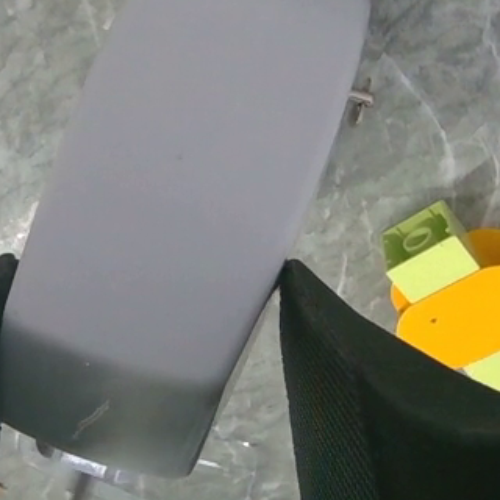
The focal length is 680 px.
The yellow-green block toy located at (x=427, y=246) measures 3.4 cm across.
